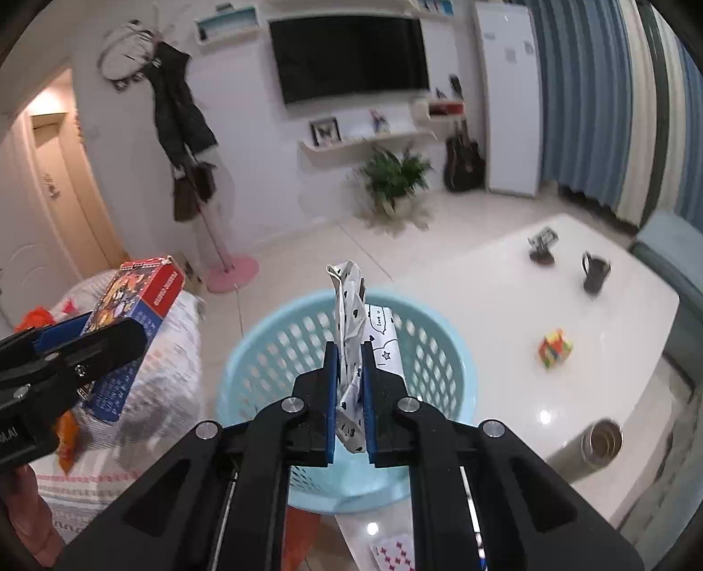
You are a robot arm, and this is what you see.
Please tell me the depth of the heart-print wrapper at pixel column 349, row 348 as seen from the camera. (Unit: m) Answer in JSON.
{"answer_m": 0.107}
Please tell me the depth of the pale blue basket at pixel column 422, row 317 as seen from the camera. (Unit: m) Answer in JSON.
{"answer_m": 0.317}
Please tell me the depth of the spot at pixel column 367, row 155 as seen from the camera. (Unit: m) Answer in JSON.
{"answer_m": 1.810}
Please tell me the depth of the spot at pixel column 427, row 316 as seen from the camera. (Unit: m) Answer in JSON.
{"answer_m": 0.310}
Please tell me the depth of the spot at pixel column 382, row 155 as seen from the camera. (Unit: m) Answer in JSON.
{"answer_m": 1.684}
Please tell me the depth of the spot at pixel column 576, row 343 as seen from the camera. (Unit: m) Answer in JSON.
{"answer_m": 0.478}
